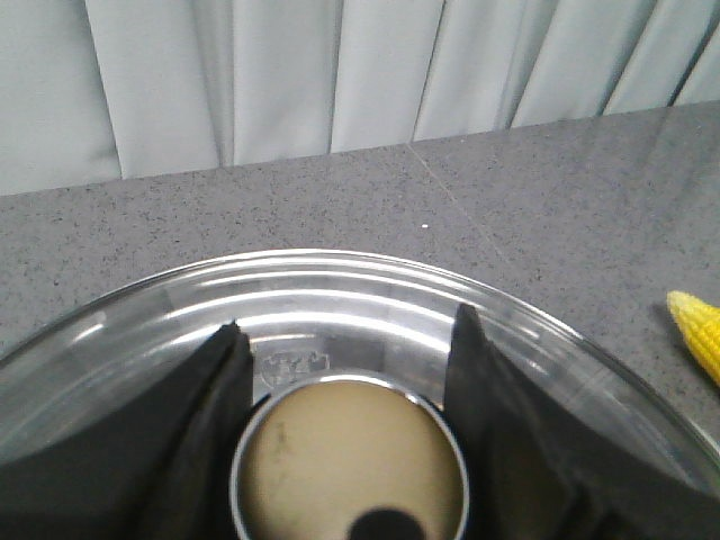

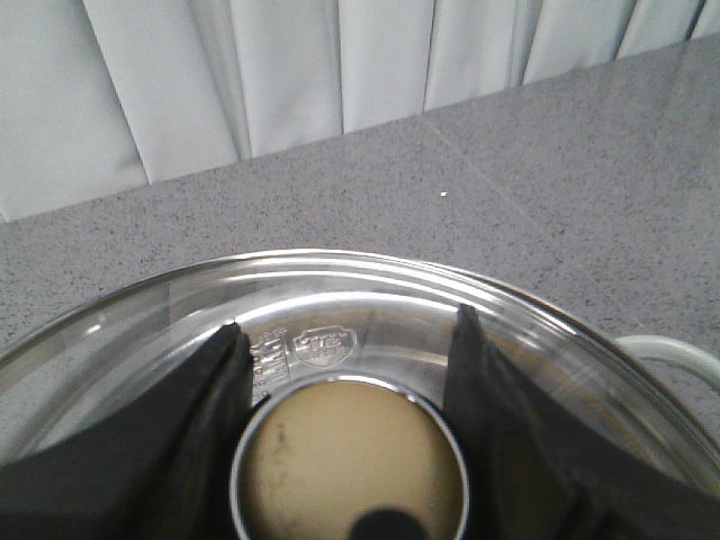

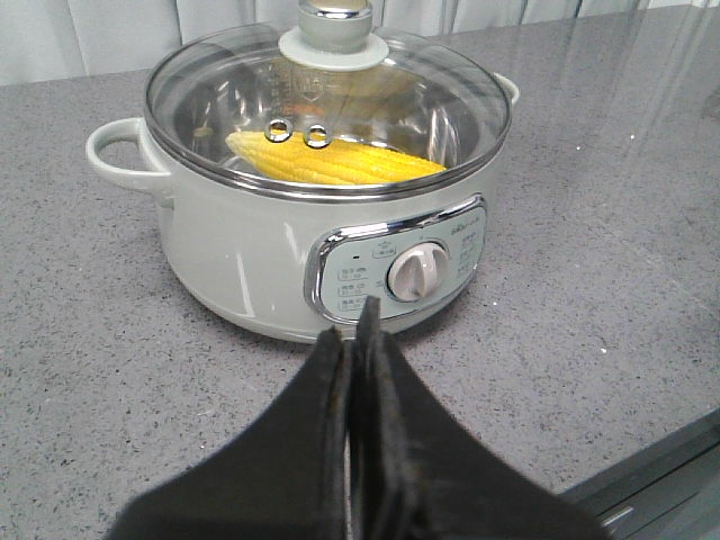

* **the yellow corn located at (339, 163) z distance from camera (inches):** 15.3
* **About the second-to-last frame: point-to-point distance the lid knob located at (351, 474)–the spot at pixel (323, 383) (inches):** 0.7
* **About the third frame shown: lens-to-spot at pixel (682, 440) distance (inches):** 13.5
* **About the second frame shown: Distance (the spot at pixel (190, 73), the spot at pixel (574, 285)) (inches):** 13.2
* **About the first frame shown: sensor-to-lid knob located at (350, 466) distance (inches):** 3.7
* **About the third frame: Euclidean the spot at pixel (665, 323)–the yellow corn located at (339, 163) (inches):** 10.6
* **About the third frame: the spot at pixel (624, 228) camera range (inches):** 19.8
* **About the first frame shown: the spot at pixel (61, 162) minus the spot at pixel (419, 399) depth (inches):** 13.2
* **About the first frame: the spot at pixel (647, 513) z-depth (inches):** 2.5
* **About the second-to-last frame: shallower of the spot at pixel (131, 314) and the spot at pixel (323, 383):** spot at pixel (323, 383)
